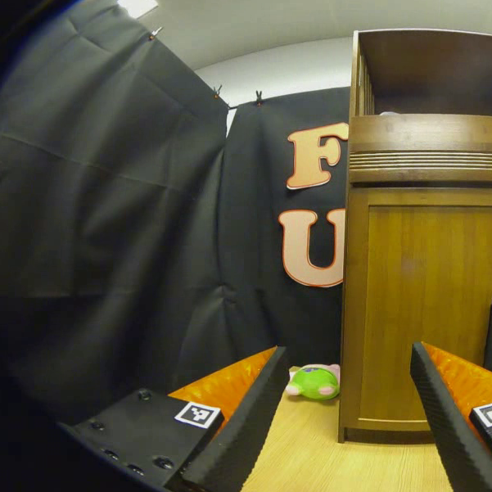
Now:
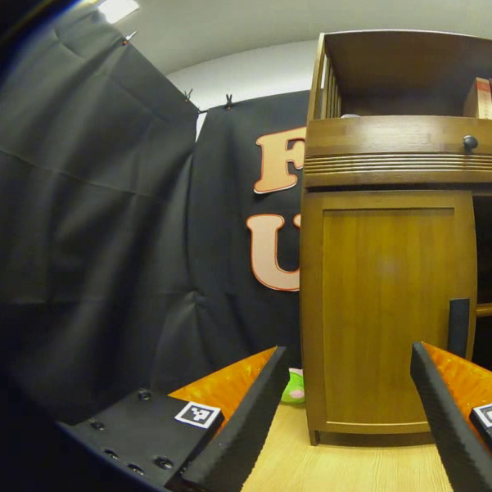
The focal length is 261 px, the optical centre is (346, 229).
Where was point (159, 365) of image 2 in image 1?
[183, 359]
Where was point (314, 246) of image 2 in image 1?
[359, 240]
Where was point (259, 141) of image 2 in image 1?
[291, 137]
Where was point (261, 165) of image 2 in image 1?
[294, 161]
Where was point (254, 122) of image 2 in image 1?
[284, 119]
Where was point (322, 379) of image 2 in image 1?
[359, 375]
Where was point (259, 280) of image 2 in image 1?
[291, 276]
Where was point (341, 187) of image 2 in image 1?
[386, 184]
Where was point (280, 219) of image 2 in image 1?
[313, 215]
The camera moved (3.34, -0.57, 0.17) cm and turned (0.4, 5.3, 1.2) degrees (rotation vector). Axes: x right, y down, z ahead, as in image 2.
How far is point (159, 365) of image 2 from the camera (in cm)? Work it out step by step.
Same point in image 1: (183, 359)
Lens distortion: too large to triangulate
Estimated depth ≈ 60.8 cm
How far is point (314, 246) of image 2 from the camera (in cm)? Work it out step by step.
Same point in image 1: (359, 240)
Lens distortion: small
With the camera's turn undone = (359, 240) rotated by (-0.4, -5.3, -1.2) degrees = (335, 242)
Parallax in x = 335 - 314 = 21 px
Pixels from centre = 335 - 346 = -11 px
Depth = (focal length · move right - pixels from centre · move ahead) / parallax = (261 · 3.34 - (-11) · 0.17) / 21 = (871.74 - (-1.87)) / 21 = 873.61 / 21 = 41.6 cm
